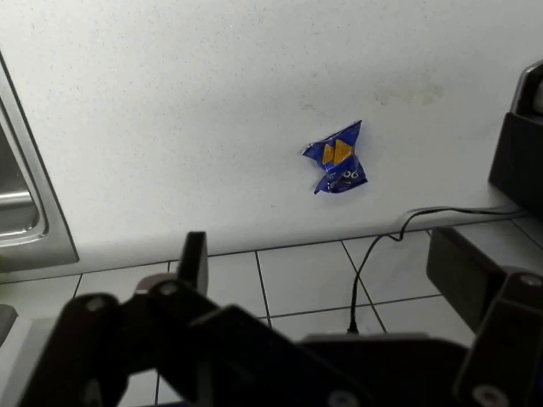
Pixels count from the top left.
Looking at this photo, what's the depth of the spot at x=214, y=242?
0.932 m
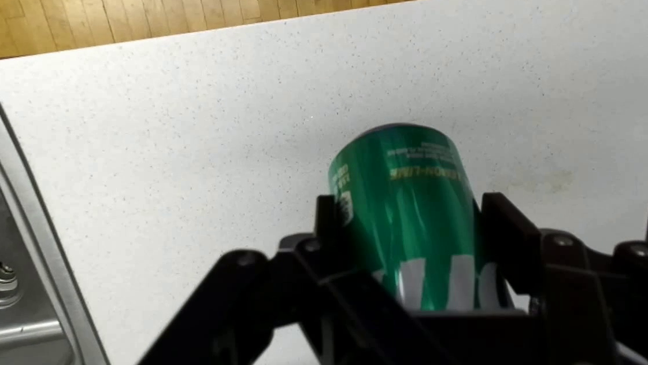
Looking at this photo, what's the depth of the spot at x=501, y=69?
0.589 m
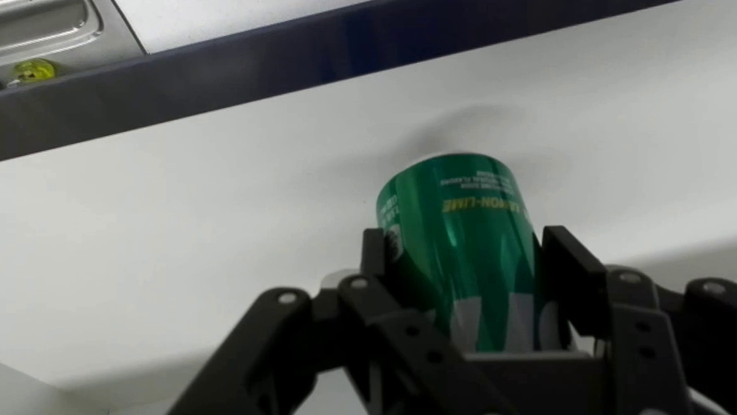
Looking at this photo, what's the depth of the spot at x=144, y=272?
0.319 m
